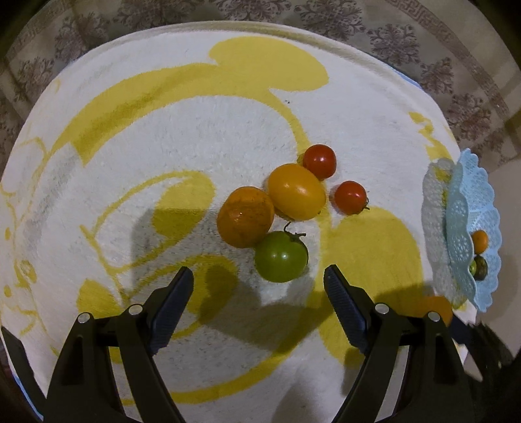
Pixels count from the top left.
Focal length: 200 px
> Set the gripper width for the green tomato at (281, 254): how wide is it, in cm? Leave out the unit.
3.3
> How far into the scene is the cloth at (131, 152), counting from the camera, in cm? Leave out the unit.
14.1
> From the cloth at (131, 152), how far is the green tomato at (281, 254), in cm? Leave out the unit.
14.7
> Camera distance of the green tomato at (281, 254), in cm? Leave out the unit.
11.6
